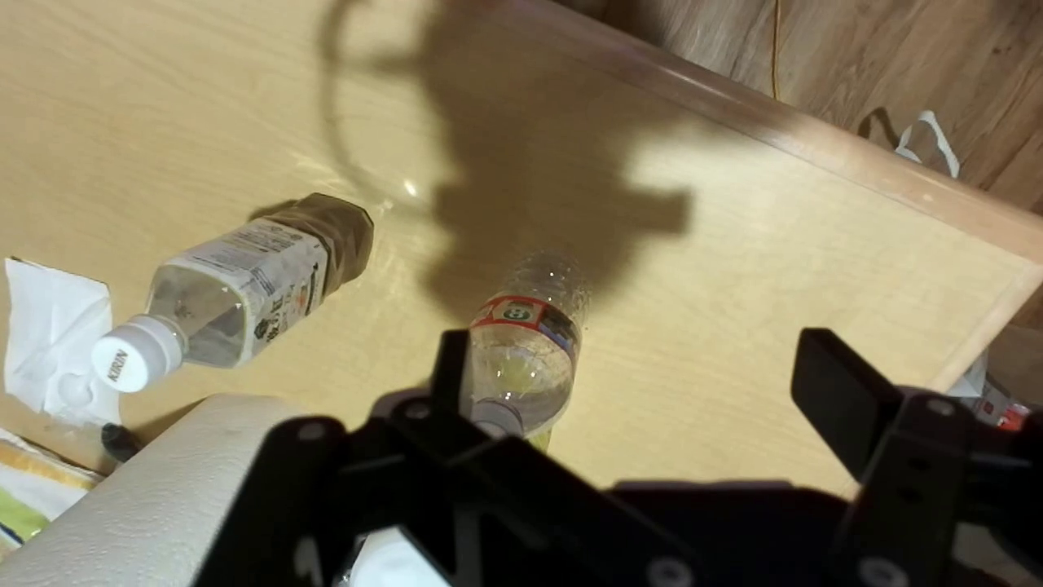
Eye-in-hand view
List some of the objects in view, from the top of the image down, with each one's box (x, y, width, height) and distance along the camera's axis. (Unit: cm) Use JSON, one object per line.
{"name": "clear plastic bottle", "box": [92, 193, 281, 199], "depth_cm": 31.0}
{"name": "clear plastic bottle", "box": [470, 252, 119, 194], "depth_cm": 30.7}
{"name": "white paper napkin", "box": [4, 258, 117, 168], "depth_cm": 55.2}
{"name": "paper towel roll", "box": [0, 395, 300, 192], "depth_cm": 39.6}
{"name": "small black object", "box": [100, 423, 43, 40], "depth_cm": 59.2}

